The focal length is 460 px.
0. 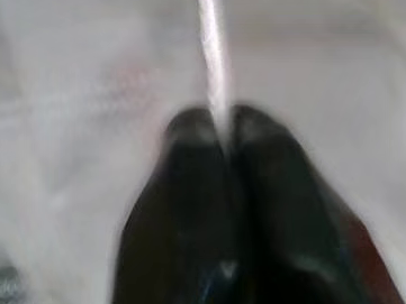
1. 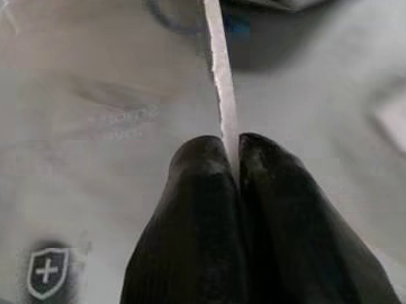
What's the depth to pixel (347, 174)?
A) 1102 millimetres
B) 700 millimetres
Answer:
B) 700 millimetres
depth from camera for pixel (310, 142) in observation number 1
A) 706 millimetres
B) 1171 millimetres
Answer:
A) 706 millimetres
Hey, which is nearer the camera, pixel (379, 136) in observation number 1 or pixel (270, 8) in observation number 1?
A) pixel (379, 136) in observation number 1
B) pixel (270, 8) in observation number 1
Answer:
B) pixel (270, 8) in observation number 1
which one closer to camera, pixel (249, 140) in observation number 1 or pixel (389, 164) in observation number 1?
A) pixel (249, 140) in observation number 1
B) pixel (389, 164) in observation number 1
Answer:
A) pixel (249, 140) in observation number 1
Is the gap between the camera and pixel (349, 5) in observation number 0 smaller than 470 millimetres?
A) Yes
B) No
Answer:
B) No
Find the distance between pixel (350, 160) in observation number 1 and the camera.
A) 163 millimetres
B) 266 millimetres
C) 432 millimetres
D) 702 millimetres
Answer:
D) 702 millimetres
